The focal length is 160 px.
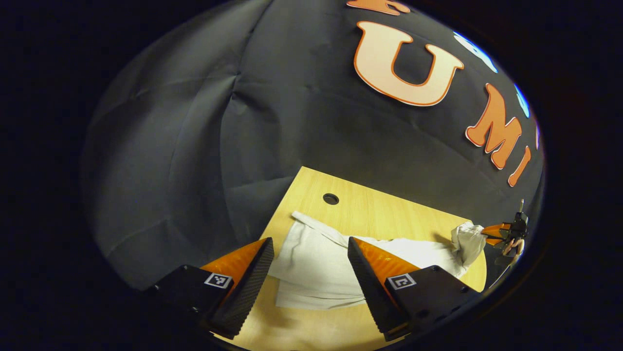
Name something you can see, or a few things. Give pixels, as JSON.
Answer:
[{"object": "bunched waist", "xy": [464, 241]}, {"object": "wooden table", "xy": [370, 214]}]

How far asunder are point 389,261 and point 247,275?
0.099 m

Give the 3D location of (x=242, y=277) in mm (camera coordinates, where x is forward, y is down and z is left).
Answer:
(72, 70, 43)

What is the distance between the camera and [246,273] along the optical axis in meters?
0.077

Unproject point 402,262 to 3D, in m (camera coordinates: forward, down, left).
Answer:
(0.084, 0.070, -0.067)

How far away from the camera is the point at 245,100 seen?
1.176ft

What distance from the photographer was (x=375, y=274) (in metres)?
0.077

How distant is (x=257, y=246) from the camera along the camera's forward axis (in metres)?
0.118

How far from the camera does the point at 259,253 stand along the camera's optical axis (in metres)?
0.108

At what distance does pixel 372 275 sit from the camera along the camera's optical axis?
0.077 metres

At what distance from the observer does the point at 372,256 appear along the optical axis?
101 mm

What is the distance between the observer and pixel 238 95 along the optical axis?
1.136ft
